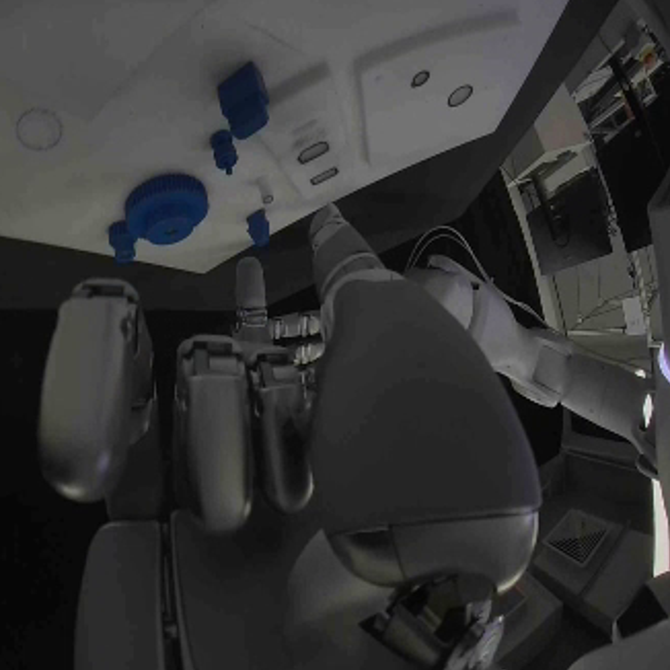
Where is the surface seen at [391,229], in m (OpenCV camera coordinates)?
(0.108, -0.158, 0.501)

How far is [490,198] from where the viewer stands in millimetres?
1334

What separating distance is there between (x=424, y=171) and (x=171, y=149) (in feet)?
0.942

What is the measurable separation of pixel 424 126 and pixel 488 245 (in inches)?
56.19

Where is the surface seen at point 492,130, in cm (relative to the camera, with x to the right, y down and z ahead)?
(18.1, -17.9, 25.0)

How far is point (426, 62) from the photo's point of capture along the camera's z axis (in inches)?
5.12

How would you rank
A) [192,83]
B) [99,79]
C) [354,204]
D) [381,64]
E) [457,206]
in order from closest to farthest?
[99,79] → [192,83] → [381,64] → [354,204] → [457,206]

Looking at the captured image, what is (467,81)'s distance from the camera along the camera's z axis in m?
0.154

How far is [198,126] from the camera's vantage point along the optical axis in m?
0.123

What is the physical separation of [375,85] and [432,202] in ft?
1.140

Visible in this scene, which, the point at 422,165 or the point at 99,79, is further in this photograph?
the point at 422,165

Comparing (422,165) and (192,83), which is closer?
(192,83)

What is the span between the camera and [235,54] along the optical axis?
3.71 inches

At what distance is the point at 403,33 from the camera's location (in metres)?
0.115

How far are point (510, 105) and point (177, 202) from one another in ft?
1.058

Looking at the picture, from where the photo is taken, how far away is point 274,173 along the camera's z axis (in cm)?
20.1

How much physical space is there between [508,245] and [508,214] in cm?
13.7

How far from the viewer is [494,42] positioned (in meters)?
0.122

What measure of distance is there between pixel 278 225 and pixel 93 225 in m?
0.192

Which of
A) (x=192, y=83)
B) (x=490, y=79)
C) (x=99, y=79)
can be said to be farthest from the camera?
(x=490, y=79)

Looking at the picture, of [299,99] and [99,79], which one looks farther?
[299,99]

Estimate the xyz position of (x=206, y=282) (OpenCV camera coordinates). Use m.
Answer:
(-0.184, -0.060, 0.367)

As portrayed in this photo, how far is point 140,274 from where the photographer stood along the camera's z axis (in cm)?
25.0
